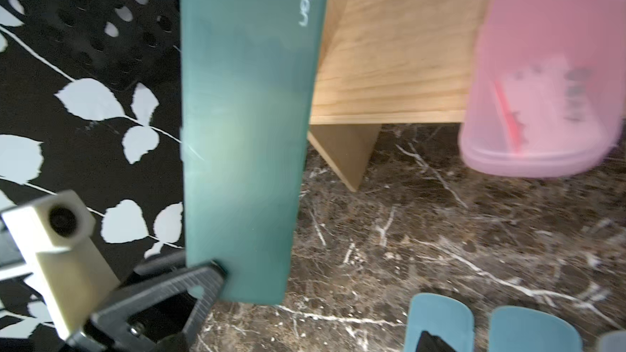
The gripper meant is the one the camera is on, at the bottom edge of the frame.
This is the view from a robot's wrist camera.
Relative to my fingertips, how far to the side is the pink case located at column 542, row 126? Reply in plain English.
The lateral shift required before the jaws line up with the pink case located at column 542, row 126 is 150 mm right.
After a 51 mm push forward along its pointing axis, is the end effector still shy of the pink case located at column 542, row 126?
Yep.
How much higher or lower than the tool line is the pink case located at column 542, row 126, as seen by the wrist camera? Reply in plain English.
For the arm to point straight at the pink case located at column 542, row 126, its up/down shift in the gripper's own frame is 64 mm up.
